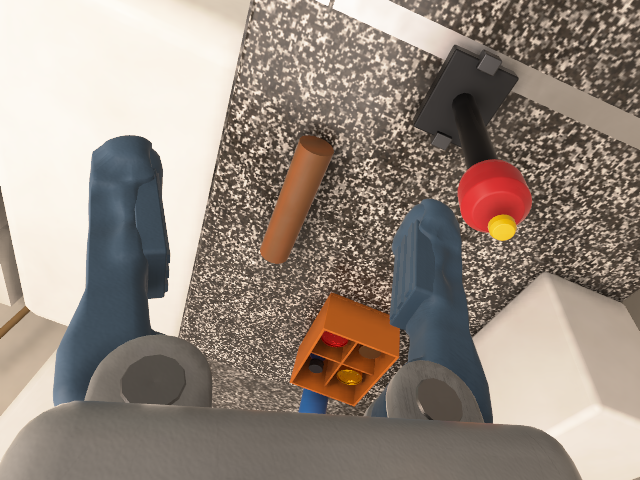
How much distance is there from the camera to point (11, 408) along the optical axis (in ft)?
3.70

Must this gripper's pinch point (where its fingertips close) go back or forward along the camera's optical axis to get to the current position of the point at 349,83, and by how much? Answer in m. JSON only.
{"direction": "forward", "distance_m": 0.442}

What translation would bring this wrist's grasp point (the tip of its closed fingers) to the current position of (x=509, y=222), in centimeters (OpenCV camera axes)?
(15.3, 0.0, 17.8)

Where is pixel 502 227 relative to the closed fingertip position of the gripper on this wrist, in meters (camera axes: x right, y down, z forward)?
(0.148, 0.003, 0.179)

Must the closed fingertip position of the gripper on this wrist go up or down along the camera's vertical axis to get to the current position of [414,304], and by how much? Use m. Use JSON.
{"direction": "down", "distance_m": 0.029}

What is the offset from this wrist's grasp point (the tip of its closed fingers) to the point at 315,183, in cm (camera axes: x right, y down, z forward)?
(0.2, -7.6, 49.8)

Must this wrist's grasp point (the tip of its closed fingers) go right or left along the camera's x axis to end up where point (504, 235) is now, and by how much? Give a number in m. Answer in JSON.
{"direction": "right", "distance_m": 0.152}

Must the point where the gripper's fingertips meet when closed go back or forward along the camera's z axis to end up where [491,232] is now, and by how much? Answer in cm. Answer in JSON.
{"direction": "forward", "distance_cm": 18.5}

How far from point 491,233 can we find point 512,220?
18 millimetres

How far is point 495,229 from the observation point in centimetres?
30.3

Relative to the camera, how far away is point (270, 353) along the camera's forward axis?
3.295 ft

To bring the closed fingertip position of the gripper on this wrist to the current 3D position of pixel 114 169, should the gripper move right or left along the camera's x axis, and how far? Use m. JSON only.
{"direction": "left", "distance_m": 0.039}

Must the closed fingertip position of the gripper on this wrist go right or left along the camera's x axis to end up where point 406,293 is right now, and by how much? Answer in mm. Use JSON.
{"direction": "right", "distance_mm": 31}

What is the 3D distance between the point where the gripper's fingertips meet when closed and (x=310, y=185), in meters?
0.50

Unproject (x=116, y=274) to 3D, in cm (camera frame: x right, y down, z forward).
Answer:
(-3.9, 0.7, 7.6)

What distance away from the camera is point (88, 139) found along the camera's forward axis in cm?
76.7

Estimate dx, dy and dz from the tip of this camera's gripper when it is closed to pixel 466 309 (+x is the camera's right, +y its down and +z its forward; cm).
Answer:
(4.5, 3.0, -2.5)

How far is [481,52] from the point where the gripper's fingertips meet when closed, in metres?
0.48

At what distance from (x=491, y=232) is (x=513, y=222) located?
0.02 m

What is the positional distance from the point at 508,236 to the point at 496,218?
1.7 cm
